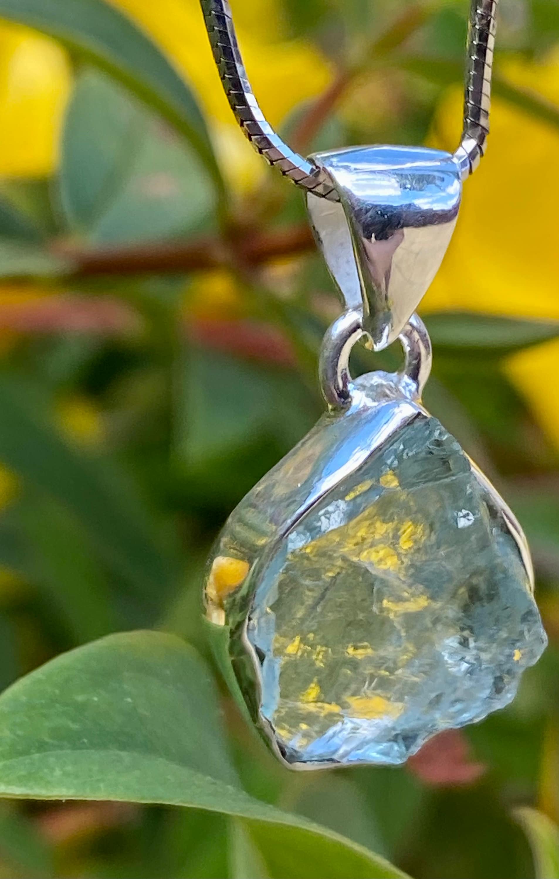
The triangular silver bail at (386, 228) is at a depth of 57 millimeters.
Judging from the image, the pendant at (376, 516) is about 24 millimeters long.
